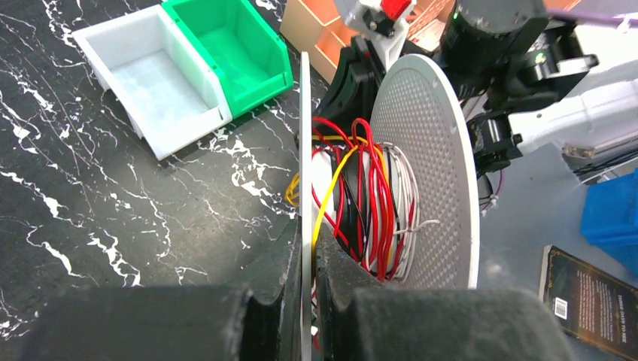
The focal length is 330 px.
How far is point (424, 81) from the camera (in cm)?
16.6
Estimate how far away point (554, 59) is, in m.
0.302
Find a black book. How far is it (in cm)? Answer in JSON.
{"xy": [590, 300], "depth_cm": 59.2}
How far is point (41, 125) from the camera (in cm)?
42.9
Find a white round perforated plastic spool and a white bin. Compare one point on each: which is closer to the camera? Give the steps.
White round perforated plastic spool: pixel (417, 120), depth ≈ 17.3 cm
White bin: pixel (147, 63), depth ≈ 49.9 cm
Depths: 17.3 < 49.9
Closer: white round perforated plastic spool
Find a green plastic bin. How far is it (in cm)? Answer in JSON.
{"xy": [240, 47], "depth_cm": 56.0}
